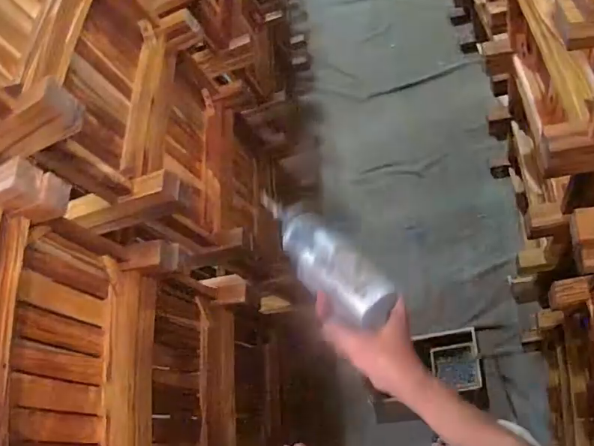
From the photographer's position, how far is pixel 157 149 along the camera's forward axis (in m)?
0.921

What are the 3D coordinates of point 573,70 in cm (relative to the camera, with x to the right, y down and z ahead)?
(44.2, -24.5, 61.5)

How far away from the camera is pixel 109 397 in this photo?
0.687 m

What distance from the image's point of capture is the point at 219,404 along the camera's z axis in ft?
3.363

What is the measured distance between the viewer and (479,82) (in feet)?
5.864

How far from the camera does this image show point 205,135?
120.3 centimetres

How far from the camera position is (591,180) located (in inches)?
27.07

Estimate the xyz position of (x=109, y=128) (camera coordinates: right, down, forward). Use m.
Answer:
(-0.378, -0.188, 0.860)

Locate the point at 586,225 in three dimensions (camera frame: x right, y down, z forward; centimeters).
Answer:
(38.4, 0.5, 52.9)

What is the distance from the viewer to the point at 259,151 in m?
1.423

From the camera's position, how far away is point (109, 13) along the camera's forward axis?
3.011 feet

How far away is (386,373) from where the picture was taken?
384 millimetres
